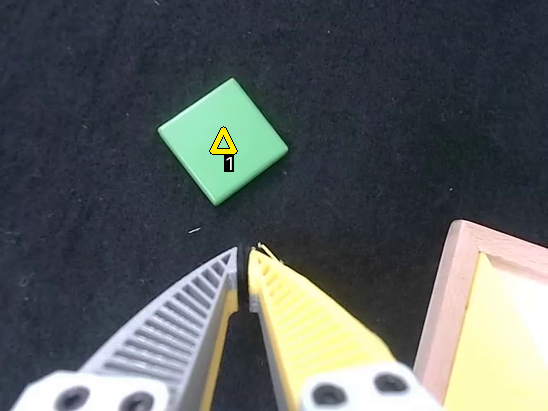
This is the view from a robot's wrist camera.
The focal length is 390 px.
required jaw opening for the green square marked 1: 3.5 cm.
